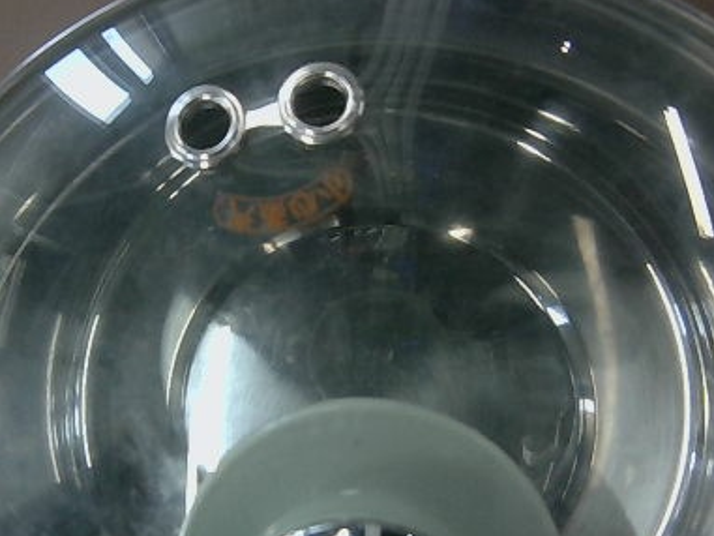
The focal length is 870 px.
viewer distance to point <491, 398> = 10.6 inches
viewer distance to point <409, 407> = 6.0 inches
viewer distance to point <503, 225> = 10.0 inches
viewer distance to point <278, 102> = 8.1 inches
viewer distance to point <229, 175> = 9.0 inches
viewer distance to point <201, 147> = 8.4 inches
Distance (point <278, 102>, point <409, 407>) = 3.5 inches
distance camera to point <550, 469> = 10.6 inches
